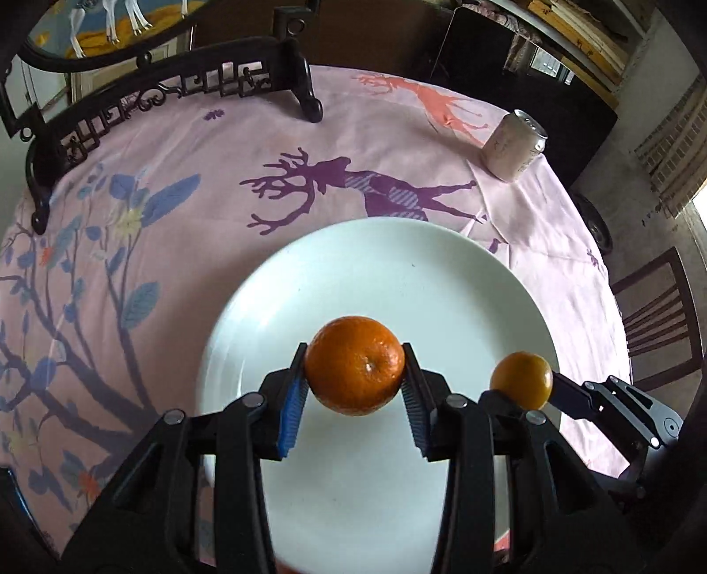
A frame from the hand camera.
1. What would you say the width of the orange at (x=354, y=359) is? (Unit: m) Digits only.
0.037
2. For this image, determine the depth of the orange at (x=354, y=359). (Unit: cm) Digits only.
9.3
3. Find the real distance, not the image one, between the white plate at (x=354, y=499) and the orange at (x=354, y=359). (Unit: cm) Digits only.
11.6
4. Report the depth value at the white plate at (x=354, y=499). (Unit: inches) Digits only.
5.1
